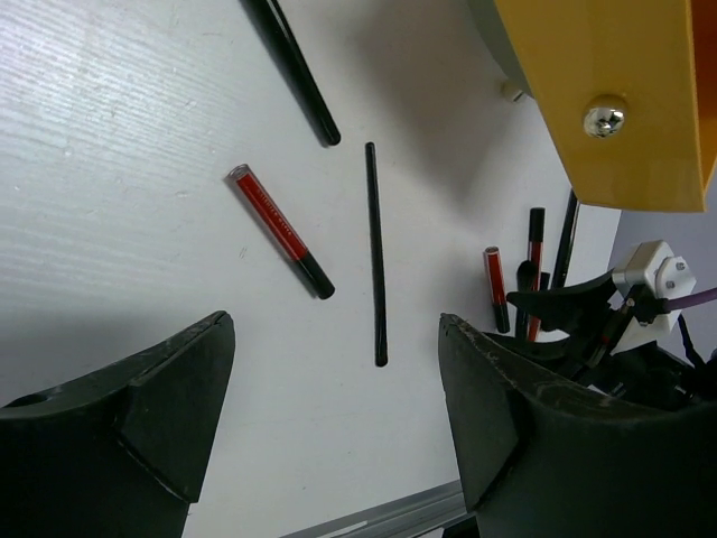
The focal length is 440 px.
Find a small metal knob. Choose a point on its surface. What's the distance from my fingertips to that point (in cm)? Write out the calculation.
Where the fingertips would meet: at (334, 322), depth ≈ 14.9 cm
Small metal knob: at (603, 120), depth ≈ 24.0 cm
Forward = object depth - fingertip depth = 24.0 - 14.9 = 9.1 cm
Right of the fingertips ≈ 14.5 cm
Down from the fingertips ≈ -10.1 cm
Total distance = √(forward² + right² + down²) = √(9.1² + 14.5² + (-10.1)²) = 19.9 cm
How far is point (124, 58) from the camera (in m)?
0.200
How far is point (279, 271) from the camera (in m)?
0.279
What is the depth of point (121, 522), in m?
0.082
